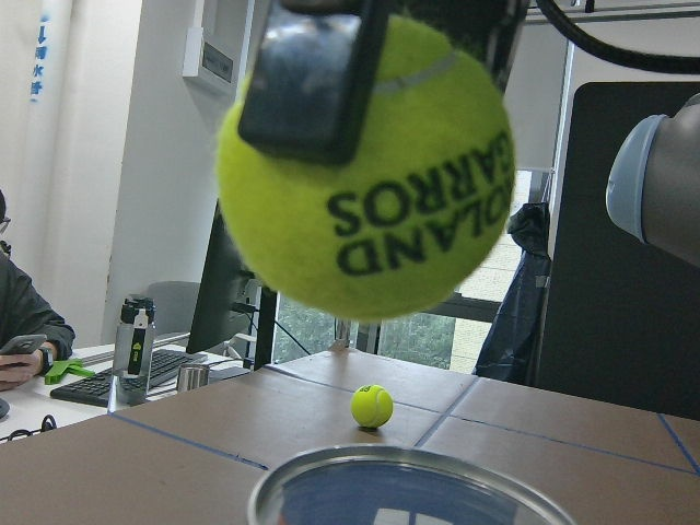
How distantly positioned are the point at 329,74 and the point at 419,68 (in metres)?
0.019

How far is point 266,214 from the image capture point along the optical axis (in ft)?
0.357

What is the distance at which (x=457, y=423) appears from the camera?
87.9cm

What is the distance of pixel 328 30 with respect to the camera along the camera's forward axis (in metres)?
0.092

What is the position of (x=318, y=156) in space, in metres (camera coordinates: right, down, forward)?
(-0.006, -0.021, 0.097)

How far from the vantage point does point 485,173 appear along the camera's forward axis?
0.356 feet

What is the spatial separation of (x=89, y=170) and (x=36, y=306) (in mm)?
1135

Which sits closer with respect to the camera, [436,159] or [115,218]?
[436,159]

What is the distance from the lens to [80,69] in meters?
2.276

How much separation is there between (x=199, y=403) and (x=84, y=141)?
190.2cm

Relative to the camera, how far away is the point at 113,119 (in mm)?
2226

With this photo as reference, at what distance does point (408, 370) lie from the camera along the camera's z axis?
127.0cm

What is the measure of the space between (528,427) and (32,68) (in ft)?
7.885

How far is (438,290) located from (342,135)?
0.042 m

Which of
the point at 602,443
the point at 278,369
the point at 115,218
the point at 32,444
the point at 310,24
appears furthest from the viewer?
the point at 115,218

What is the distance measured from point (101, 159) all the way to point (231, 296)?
1453mm

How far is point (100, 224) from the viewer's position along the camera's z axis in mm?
2246

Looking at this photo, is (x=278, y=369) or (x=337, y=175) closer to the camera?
(x=337, y=175)

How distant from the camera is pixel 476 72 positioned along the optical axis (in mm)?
107

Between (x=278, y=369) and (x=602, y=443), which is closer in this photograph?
(x=602, y=443)

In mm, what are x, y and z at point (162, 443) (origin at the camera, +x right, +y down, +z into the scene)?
(-236, 224, 638)

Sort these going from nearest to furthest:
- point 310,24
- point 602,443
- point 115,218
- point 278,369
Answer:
1. point 310,24
2. point 602,443
3. point 278,369
4. point 115,218

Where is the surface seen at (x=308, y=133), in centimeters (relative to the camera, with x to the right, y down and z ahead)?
(-0.8, -2.5, 9.5)
